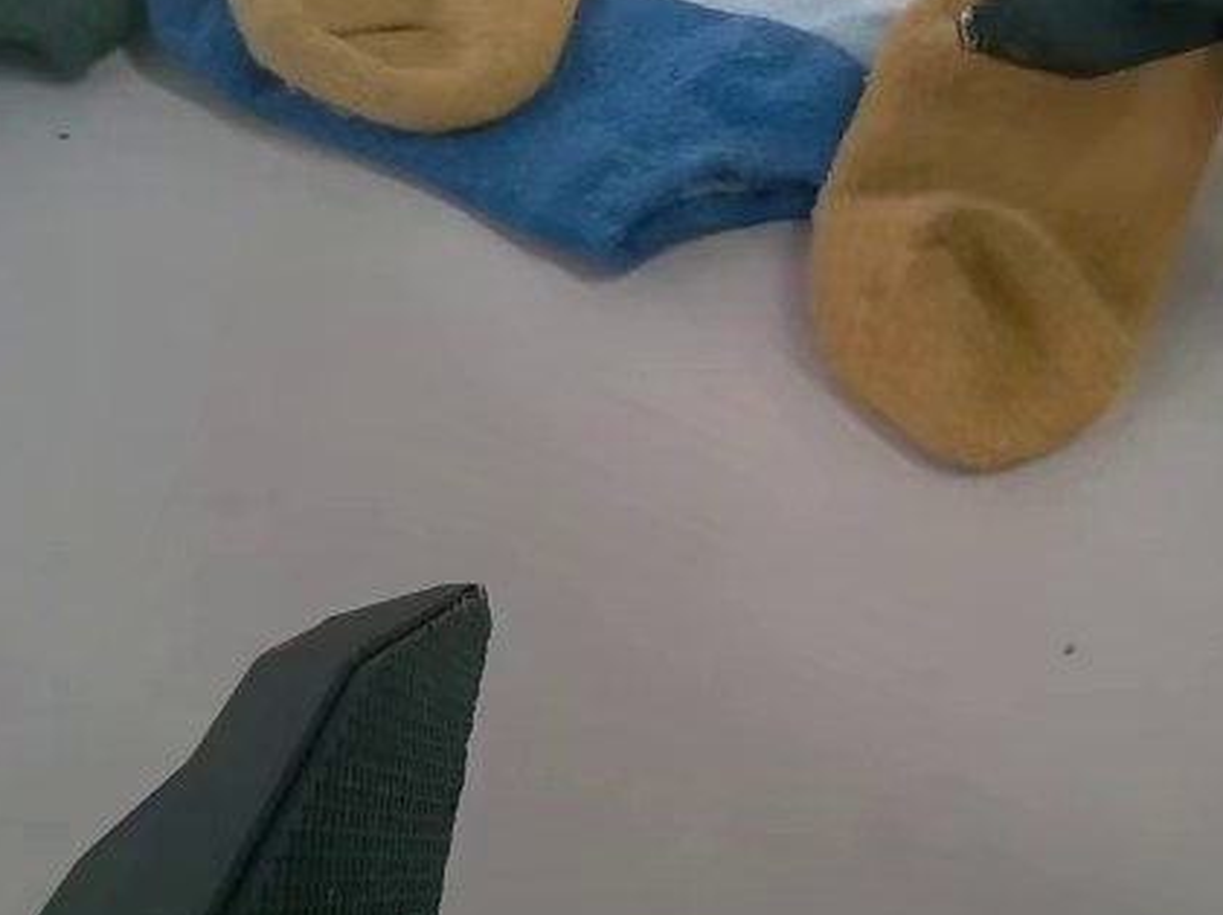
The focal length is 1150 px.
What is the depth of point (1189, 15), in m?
0.198
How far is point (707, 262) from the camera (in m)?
0.230
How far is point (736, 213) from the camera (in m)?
0.238
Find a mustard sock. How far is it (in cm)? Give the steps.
Position in the image: (1000, 274)
Edges: (833, 156), (1166, 279)
Apparent span = √((1166 - 833)² + (279 - 156)²) = 355 px
Physical span ≈ 7.1 cm
Distance = focal length × physical span / apparent span = 1150 × 7.1 / 355 = 23.0 cm
